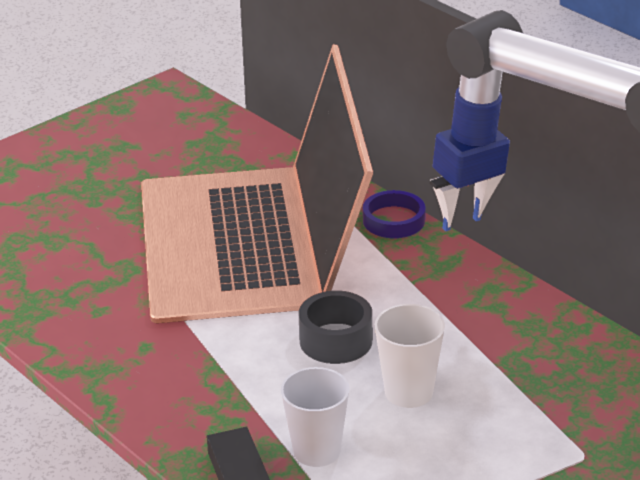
Please tell me the depth of the laptop at pixel (x=260, y=221) as seen from the camera.
2.51 metres
Please tell me the depth of point (x=185, y=226) as seen from the camera.
2.51 metres
Please tell me the depth of point (x=288, y=245) as seen from the camera.
2.46 metres
Please tell me the depth of the cup at pixel (x=315, y=414) as seen from the camera.
2.03 metres
Please tell me the depth of point (x=300, y=426) as seen from the camera.
2.05 metres
Please tell me the depth of point (x=466, y=183) as seen from the camera.
2.16 metres
Is the gap between the camera and point (x=349, y=216) smaller than 3.6 metres?
yes
Point (x=167, y=233) is how far from the camera?
2.49 metres
